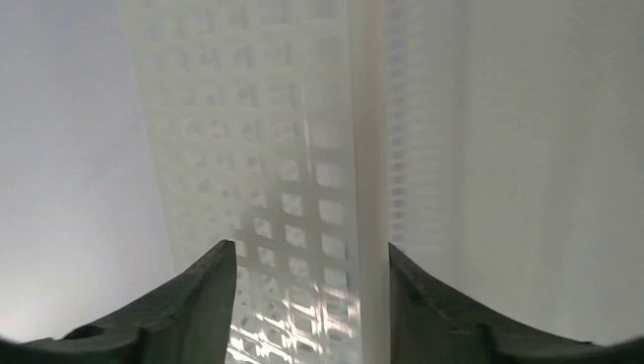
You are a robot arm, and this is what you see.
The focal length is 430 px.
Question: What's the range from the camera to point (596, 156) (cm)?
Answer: Approx. 17.6 cm

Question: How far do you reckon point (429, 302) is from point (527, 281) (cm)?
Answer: Approx. 18.3 cm

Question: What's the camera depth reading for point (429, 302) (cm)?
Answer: Approx. 9.0 cm

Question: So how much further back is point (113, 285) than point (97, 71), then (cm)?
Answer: Approx. 10.4 cm

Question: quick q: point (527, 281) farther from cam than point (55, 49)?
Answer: No

